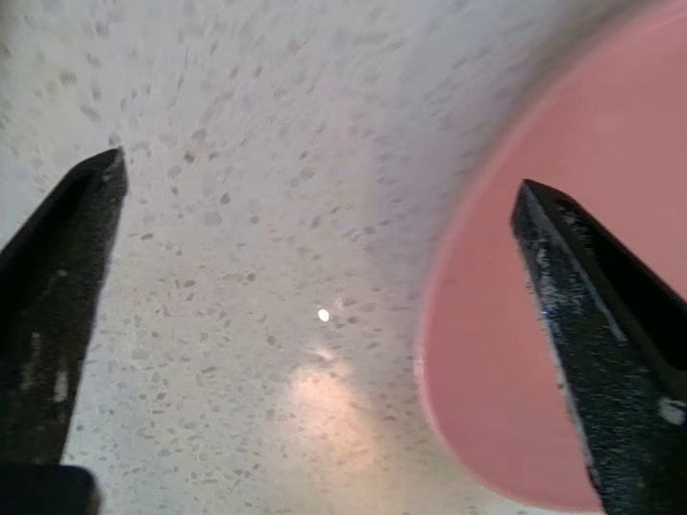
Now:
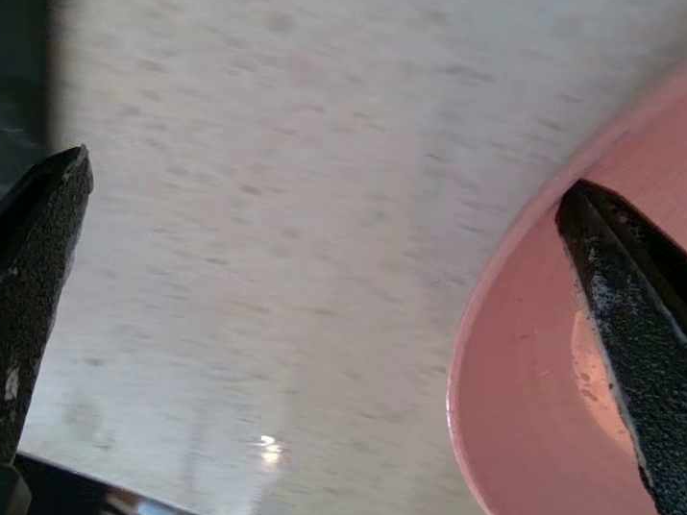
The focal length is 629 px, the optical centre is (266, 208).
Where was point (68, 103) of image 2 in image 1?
[0, 70]
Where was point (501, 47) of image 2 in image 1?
[405, 21]
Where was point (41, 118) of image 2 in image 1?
out of view
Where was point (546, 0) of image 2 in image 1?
out of view
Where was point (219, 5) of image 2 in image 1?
out of view
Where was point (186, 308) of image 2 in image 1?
[111, 293]
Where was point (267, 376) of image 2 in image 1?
[191, 356]
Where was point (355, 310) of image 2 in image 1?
[279, 273]
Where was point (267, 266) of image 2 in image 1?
[198, 236]
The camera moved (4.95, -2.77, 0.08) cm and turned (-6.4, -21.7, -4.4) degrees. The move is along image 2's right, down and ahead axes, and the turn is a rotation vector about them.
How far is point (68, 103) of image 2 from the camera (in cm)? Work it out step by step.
Match in image 1: (0, 70)
Lens distortion: small
Without the rotation = (0, 70) rotated by (6.4, 21.7, 4.4) degrees = (262, -3)
Disparity in x = 262 − 68 = 194 px
Pixels from centre = 262 − 266 = -4 px
Depth = (focal length × move right − pixels from centre × move ahead) ÷ disparity = (629 × 4.95 − (-4) × 0.08) ÷ 194 = (3113.55 − (-0.32)) ÷ 194 = 3113.87 ÷ 194 = 16.1 cm
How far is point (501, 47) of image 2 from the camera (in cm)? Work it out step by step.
Match in image 1: (405, 21)
Lens distortion: small
Without the rotation = (405, 21) rotated by (6.4, 21.7, 4.4) degrees = (729, -79)
Disparity in x = 729 − 501 = 228 px
Pixels from centre = 729 − 266 = 463 px
Depth = (focal length × move right − pixels from centre × move ahead) ÷ disparity = (629 × 4.95 − 463 × 0.08) ÷ 228 = (3113.55 − 37.04) ÷ 228 = 3076.51 ÷ 228 = 13.5 cm
